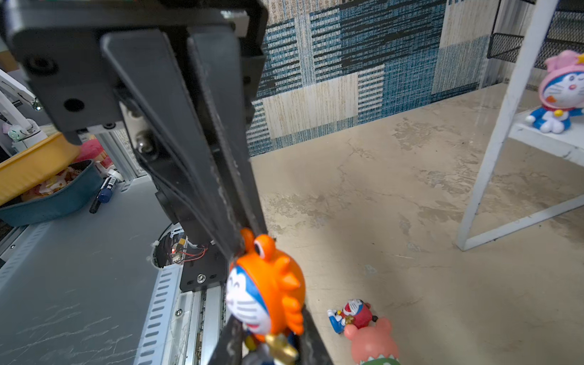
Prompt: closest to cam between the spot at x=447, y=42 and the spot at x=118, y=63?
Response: spot at x=118, y=63

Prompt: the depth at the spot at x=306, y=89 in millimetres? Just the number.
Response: 644

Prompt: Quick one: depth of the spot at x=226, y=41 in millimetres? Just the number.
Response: 94

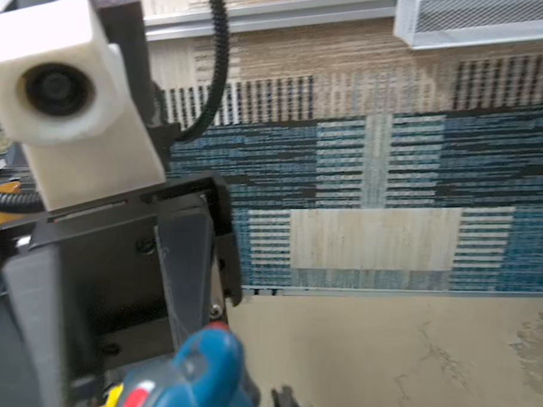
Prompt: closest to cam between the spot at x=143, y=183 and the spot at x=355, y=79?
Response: spot at x=143, y=183

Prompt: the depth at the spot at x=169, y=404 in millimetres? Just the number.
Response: 71

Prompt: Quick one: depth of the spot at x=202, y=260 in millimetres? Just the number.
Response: 137

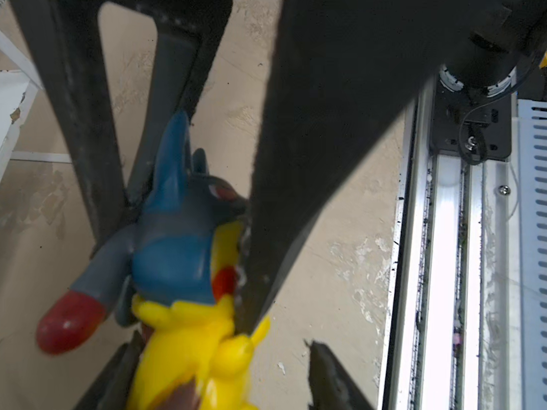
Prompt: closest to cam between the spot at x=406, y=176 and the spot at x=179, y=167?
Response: spot at x=179, y=167

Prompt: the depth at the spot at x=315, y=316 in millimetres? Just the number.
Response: 340

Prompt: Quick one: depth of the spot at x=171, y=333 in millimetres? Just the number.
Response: 76

